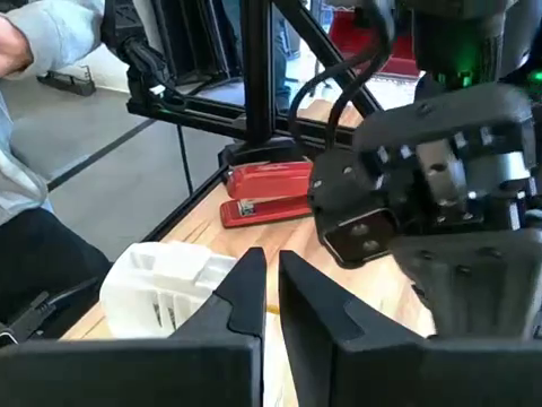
[request] Can you measure the spot at pixel (164, 187) to the spot at pixel (75, 189), in m? A rough figure will do.
[reply] 0.48
[request] Between the spot at pixel (501, 129) and the spot at pixel (421, 139), what's the distance, in m? A rough figure will do.
[reply] 0.03
[request] Am I right that the spot at pixel (164, 187) is closer to the camera than the spot at pixel (383, 149), or not? Yes or no?
[reply] no
[request] What's the range from the camera to the spot at pixel (341, 274), in m? A rough figure will do.
[reply] 0.38
[request] Looking at this photo, what's the depth of the spot at pixel (75, 189), in m? A rough figure will do.
[reply] 1.83
[request] Report the depth value at the spot at pixel (501, 129). Report lengths in m. A rough figure will do.
[reply] 0.14
[request] Say whether the spot at pixel (522, 248) is located less than 0.1 m from the camera that shot this. Yes or no?
[reply] no
[request] Let me know the depth of the spot at pixel (421, 139). Report lengths in m. A rough figure will do.
[reply] 0.14
